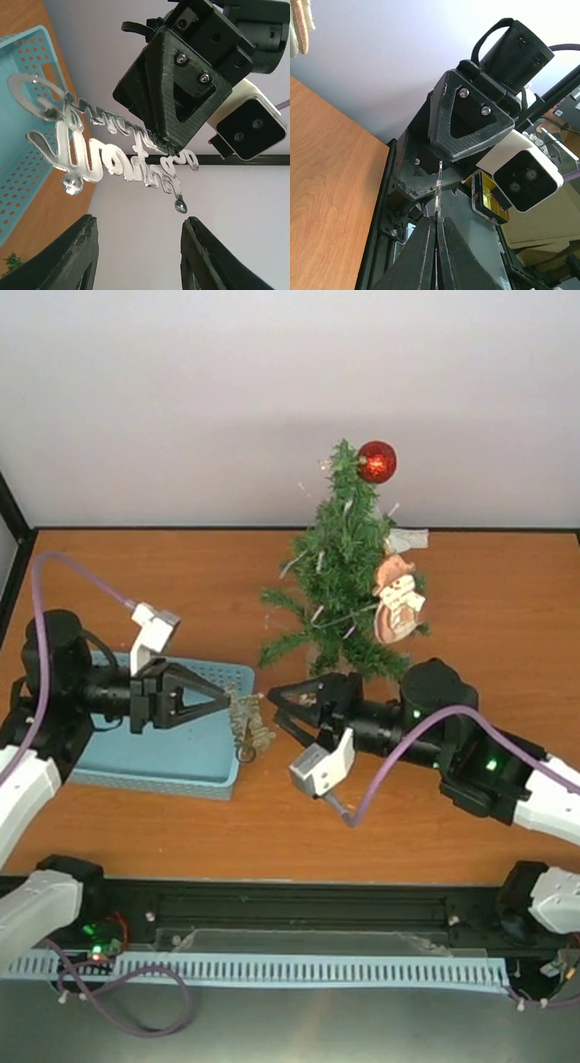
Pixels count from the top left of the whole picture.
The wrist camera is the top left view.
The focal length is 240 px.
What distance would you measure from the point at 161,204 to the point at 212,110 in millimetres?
669

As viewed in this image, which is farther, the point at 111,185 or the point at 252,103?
the point at 111,185

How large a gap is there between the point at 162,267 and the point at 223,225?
8.63 inches

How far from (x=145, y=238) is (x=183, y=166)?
30.2cm

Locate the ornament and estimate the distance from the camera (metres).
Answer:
(109, 151), 0.090 metres

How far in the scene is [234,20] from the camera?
0.713ft

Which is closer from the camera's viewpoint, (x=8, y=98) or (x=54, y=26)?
(x=8, y=98)

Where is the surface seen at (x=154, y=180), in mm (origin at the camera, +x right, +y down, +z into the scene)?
(4, 15, 97)

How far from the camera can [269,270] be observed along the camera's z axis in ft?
2.001

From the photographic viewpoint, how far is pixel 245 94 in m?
0.193

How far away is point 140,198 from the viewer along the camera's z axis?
0.811 meters

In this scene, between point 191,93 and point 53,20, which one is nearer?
point 191,93

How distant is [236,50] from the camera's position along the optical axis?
16.2cm

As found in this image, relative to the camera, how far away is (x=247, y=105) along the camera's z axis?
0.190m

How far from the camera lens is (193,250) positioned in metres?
0.079

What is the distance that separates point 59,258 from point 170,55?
0.128 metres

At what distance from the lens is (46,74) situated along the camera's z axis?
0.480 meters

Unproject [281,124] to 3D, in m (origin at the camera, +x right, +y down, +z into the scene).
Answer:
(0.106, -0.016, 0.185)
